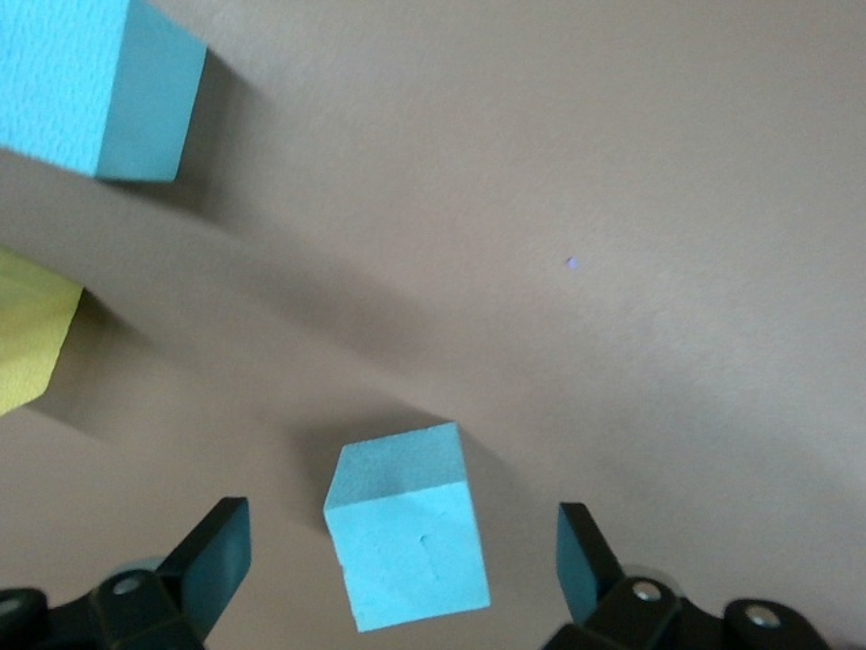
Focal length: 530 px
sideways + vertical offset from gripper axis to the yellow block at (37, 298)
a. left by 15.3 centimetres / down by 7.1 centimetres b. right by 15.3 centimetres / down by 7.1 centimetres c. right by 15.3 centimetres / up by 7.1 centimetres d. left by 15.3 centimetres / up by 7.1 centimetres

d

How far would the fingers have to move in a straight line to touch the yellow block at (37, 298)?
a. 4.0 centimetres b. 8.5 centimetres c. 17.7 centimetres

c

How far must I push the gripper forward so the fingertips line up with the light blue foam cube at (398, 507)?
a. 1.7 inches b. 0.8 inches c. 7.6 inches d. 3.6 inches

a

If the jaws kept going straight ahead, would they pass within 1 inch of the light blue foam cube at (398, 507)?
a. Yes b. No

a

